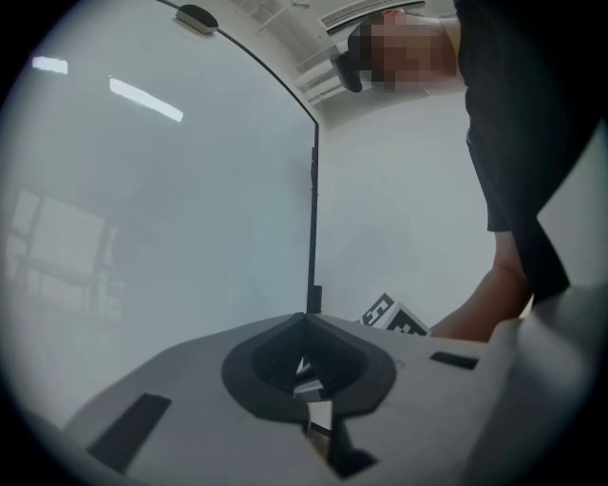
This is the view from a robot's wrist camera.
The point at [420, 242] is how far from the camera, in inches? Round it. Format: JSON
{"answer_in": 25}
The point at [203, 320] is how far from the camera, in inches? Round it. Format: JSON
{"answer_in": 6}
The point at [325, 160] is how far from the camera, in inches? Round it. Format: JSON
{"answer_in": 46}
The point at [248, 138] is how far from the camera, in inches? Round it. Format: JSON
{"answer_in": 9}
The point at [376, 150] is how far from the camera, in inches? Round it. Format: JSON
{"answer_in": 36}
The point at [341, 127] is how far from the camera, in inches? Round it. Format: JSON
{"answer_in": 47}
